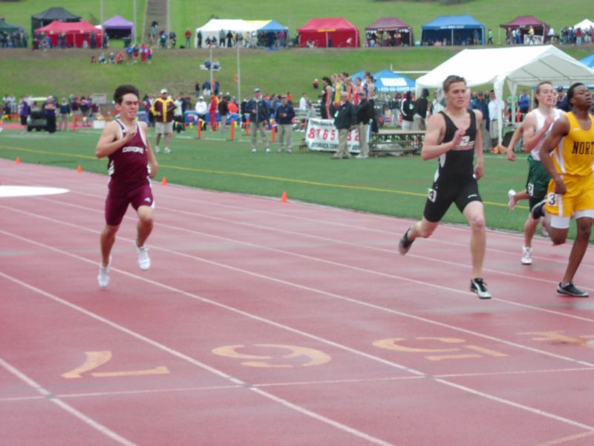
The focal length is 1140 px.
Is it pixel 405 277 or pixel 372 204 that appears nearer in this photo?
pixel 405 277

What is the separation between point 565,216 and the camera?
10.1 meters

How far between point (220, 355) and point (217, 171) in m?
19.1

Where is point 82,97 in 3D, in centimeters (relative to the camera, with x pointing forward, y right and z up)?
(7100, -1338, 786)

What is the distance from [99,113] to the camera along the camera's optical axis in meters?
66.3

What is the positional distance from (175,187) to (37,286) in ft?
38.7

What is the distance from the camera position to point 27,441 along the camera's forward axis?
5.70 meters

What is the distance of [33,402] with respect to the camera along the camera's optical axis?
6.47 m

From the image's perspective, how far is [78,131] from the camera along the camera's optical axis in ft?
178

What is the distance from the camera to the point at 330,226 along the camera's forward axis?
52.3ft

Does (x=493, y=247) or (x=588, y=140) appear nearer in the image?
(x=588, y=140)

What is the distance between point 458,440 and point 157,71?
75.3 m

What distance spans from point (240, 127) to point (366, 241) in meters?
43.3

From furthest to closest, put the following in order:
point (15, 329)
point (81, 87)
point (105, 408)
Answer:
1. point (81, 87)
2. point (15, 329)
3. point (105, 408)

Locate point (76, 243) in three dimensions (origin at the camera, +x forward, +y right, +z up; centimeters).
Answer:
(1423, -276, -26)

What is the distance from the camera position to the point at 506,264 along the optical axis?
12328 millimetres

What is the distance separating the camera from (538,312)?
373 inches

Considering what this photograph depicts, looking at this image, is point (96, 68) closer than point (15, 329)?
No

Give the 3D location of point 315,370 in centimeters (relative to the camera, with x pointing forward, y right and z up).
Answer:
(733, 12, -95)

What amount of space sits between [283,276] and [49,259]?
9.80 feet

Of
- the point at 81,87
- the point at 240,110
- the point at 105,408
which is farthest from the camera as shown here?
the point at 81,87

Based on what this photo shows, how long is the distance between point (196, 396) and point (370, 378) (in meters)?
1.16

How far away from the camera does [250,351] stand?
7898 millimetres
